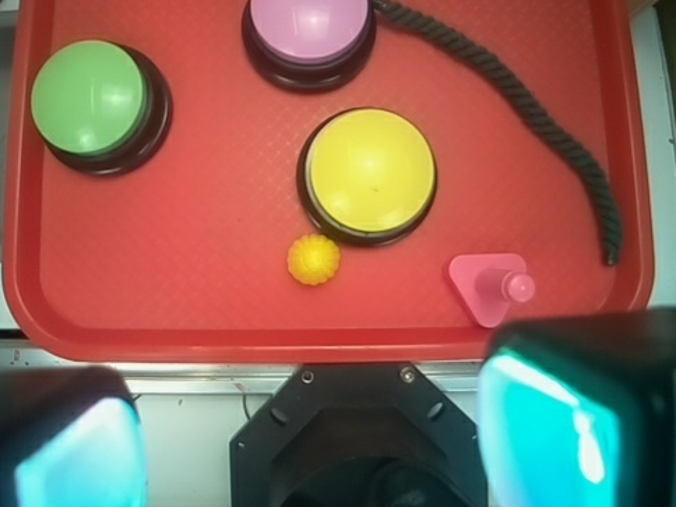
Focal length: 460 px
Q1. What depth does the camera see point (x=165, y=112) at, in m?
A1. 0.279 m

Q2. What depth does the camera see point (x=479, y=182) at, in m?
A2. 0.301 m

Q3. I want to know how far point (x=229, y=340) is from the camera. Measure in m.
A3. 0.283 m

Q4. Are the camera and point (x=457, y=328) more than 0.13 m apart?
A4. Yes

Q5. Point (x=556, y=109) — depth, in m?
A5. 0.306 m

Q6. Depth to point (x=395, y=319), please. Measure in m.
A6. 0.297 m

Q7. Estimate the distance between the camera and point (x=130, y=23). Measure in m.
A7. 0.292 m

